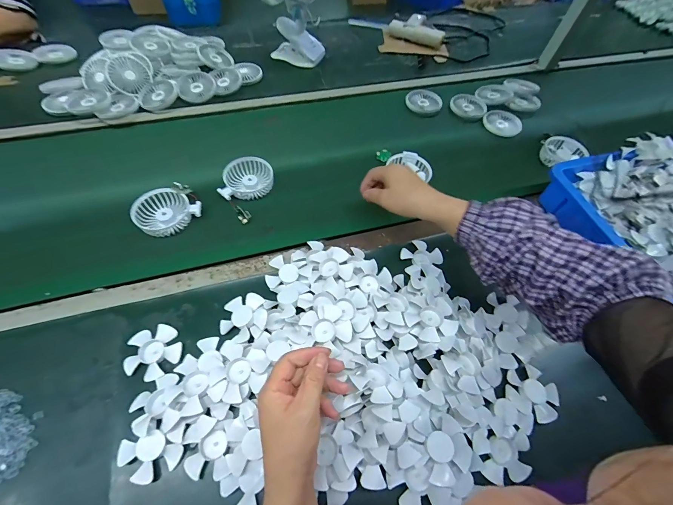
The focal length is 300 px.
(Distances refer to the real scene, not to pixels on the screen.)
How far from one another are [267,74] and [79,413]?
818 millimetres

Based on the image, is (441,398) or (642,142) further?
(642,142)

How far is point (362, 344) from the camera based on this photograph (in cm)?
40.8

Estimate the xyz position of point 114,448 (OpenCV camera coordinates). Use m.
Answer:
(-0.265, 0.235, 0.360)

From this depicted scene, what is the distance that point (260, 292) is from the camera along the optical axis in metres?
0.453

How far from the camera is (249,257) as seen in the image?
503mm

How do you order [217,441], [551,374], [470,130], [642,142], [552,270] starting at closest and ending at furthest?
[552,270] < [217,441] < [551,374] < [642,142] < [470,130]

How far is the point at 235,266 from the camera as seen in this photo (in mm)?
491

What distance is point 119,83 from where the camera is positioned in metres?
0.700

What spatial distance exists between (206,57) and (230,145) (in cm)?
25.3

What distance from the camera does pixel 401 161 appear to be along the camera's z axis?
0.632m

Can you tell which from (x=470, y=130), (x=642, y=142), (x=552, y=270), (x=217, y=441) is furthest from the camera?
(x=470, y=130)

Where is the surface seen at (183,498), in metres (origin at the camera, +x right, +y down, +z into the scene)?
(-0.171, 0.275, 0.335)

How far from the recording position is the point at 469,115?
0.765 meters

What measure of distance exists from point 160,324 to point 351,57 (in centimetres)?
85.7

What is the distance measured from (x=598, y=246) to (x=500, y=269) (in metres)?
0.093

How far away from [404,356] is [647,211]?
0.506m

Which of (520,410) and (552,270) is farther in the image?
(520,410)

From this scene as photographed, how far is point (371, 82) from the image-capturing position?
2.626 feet

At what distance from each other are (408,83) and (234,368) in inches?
32.70

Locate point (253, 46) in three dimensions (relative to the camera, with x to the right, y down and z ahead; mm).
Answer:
(-245, -611, 890)

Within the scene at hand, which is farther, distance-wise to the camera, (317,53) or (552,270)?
(317,53)

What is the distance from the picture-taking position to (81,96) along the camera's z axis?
68.3cm
